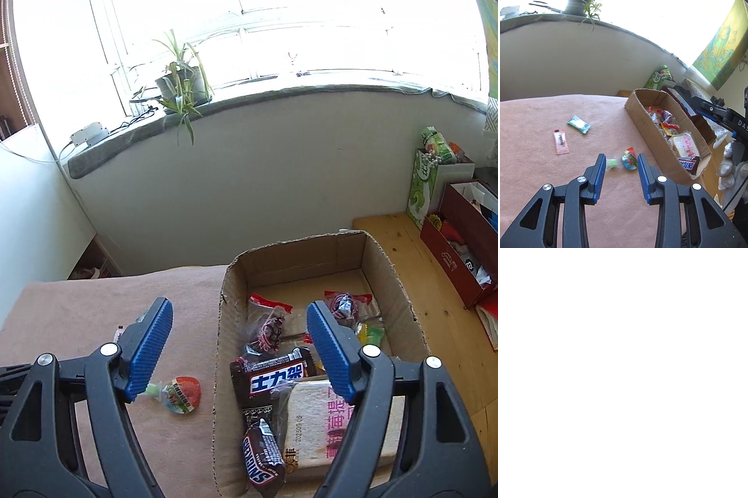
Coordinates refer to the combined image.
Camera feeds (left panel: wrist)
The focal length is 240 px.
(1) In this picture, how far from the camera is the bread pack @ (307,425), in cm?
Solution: About 13.8 cm.
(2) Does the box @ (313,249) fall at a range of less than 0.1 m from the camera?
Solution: No
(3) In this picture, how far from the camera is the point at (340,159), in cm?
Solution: It's roughly 60.7 cm from the lens.
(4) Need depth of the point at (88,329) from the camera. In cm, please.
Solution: The depth is 30.8 cm.
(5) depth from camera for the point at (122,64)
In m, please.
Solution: Estimated at 0.907 m.
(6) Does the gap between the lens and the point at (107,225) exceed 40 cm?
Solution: Yes
